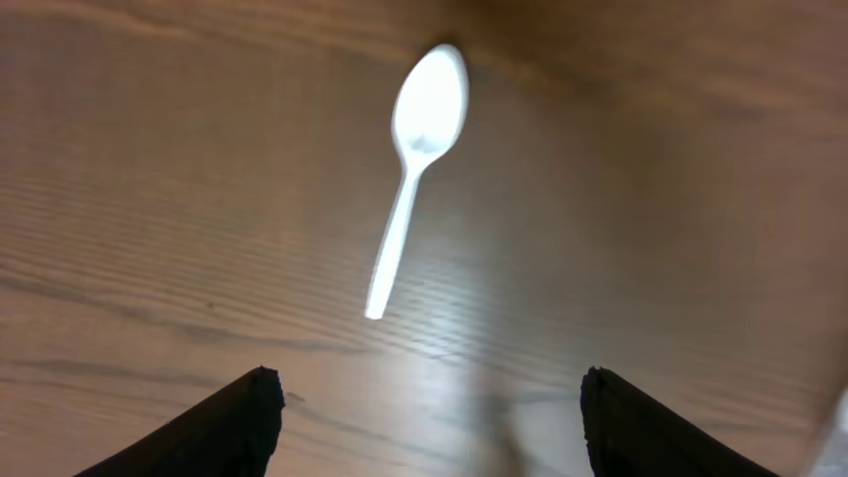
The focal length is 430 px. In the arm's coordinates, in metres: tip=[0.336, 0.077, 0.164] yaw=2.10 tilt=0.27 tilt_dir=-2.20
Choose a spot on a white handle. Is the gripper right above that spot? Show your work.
White handle: at (402, 211)
Going straight down, the gripper lands at: (457, 235)
Gap right in the image ≈ -0.034 m
Gap up in the image ≈ 0.014 m
Image right, in the arm's axes = (cos(yaw), sin(yaw)) = (cos(2.10), sin(2.10)) = (-0.505, 0.863)
Image up, in the arm's axes = (-sin(yaw), cos(yaw)) = (-0.863, -0.505)
Move = gap right × image right + gap up × image up = -0.034 × (-0.505, 0.863) + 0.014 × (-0.863, -0.505) = (0.005, -0.036) m
New position = tip + move = (0.336, 0.077) + (0.005, -0.036) = (0.341, 0.041) m
Distance to move = √(0.005² + (-0.036)²) = 0.036 m
Lined up (within 0.02 m)? 0.036 ≥ 0.02, so no
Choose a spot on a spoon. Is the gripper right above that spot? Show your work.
Spoon: at (431, 105)
Going straight down, the gripper lands at: (457, 235)
Gap right in the image ≈ -0.015 m
Gap up in the image ≈ 0.075 m
Image right, in the arm's axes = (cos(yaw), sin(yaw)) = (cos(2.10), sin(2.10)) = (-0.505, 0.863)
Image up, in the arm's axes = (-sin(yaw), cos(yaw)) = (-0.863, -0.505)
Move = gap right × image right + gap up × image up = -0.015 × (-0.505, 0.863) + 0.075 × (-0.863, -0.505) = (-0.057, -0.051) m
New position = tip + move = (0.336, 0.077) + (-0.057, -0.051) = (0.279, 0.026) m
Distance to move = √((-0.057)² + (-0.051)²) = 0.076 m
Lined up (within 0.02 m)? 0.076 ≥ 0.02, so no
